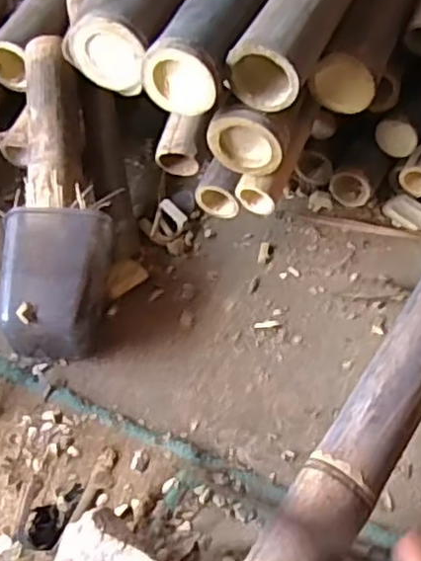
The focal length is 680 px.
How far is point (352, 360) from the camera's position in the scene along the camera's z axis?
73.7 centimetres

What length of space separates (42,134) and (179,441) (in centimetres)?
37.6

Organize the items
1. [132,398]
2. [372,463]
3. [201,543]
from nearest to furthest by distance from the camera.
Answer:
[372,463]
[201,543]
[132,398]

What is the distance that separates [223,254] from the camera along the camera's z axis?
0.81 metres

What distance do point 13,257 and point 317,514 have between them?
1.257ft

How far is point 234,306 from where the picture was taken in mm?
768

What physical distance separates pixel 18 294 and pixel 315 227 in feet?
1.22

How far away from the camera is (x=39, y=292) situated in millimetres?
668

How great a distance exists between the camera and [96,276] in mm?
695

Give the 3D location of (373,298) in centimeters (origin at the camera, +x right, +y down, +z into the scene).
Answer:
(18.6, 2.1, 77.1)

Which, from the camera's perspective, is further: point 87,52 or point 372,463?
point 87,52

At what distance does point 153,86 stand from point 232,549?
16.93 inches

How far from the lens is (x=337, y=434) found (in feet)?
1.83

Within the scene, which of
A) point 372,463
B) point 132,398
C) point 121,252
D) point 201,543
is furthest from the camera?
point 121,252

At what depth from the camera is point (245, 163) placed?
0.71 m

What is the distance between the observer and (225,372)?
72.3cm

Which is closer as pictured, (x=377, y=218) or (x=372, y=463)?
(x=372, y=463)

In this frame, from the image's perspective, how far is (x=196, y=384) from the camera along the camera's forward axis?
2.348ft

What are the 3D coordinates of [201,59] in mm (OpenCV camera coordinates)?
(-9, -200, 607)

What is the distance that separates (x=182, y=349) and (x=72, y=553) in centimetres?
24.6

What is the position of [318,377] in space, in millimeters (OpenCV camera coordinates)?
(115, 103, 725)

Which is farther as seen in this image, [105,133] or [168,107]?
[105,133]

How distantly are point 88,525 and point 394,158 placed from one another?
55.3 cm
